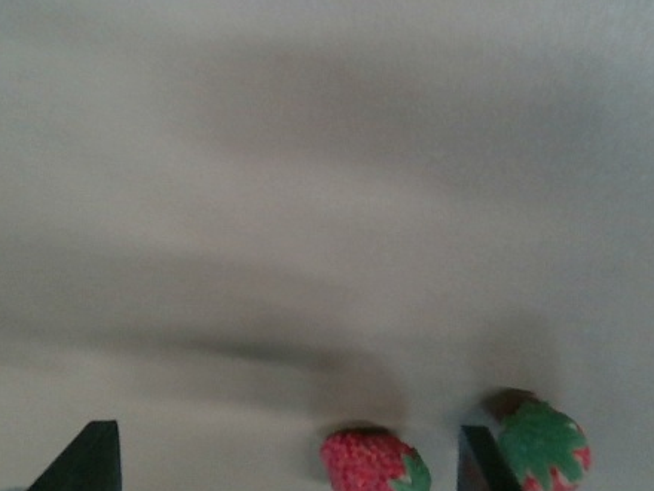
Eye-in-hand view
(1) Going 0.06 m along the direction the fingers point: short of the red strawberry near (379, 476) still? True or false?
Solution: false
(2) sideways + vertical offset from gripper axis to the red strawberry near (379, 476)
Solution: right: 2.7 cm; down: 2.8 cm
